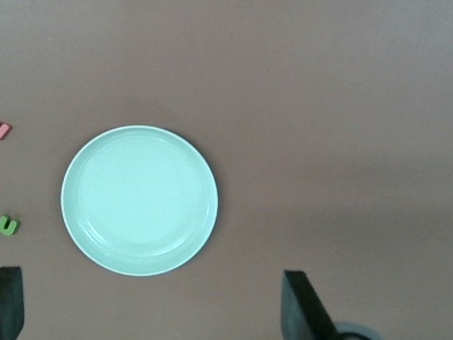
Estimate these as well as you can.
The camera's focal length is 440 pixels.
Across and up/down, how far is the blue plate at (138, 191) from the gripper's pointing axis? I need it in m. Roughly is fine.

Move the gripper 0.05 m to the left and 0.08 m down.

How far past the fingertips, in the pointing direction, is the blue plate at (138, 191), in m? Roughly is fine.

0.41 m ahead.

